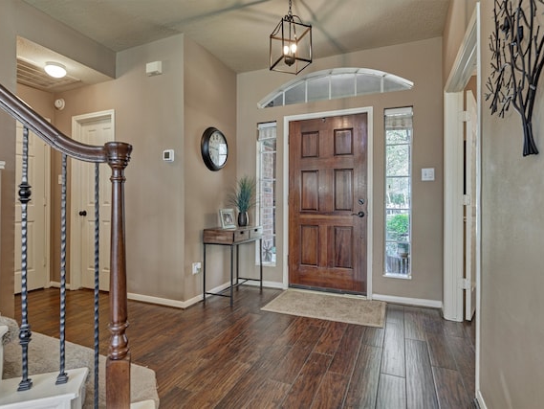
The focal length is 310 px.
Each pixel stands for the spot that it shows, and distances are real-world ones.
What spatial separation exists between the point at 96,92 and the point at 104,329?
107 inches

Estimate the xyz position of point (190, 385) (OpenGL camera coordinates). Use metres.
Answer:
(-0.48, -1.07, -1.80)

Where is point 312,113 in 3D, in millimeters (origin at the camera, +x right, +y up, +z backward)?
(477, 1088, -3685)

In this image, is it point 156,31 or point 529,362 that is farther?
point 156,31

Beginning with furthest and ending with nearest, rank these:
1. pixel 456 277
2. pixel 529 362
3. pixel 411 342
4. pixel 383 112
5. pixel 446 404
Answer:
pixel 383 112 > pixel 456 277 > pixel 411 342 > pixel 446 404 > pixel 529 362

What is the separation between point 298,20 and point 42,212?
12.3 feet

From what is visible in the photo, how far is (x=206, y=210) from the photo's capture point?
351cm

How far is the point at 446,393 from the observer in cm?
177

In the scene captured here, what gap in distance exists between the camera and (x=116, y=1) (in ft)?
8.50

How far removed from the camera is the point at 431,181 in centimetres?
319

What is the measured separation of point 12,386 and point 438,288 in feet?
11.1

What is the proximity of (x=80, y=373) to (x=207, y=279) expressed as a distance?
2.23 m

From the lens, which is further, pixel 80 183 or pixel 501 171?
pixel 80 183

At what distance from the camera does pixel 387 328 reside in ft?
8.72

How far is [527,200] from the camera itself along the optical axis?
1114 millimetres

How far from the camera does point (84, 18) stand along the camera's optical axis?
111 inches

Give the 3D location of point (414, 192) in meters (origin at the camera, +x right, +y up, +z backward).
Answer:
(1.50, 0.13, -3.27)

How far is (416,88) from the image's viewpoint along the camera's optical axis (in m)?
3.27

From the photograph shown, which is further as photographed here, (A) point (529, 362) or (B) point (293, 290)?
(B) point (293, 290)

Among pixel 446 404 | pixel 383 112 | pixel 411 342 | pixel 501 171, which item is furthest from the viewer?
pixel 383 112

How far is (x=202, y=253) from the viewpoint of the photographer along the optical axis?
11.2ft

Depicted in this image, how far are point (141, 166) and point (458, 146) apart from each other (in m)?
3.19

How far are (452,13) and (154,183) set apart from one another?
3119 mm
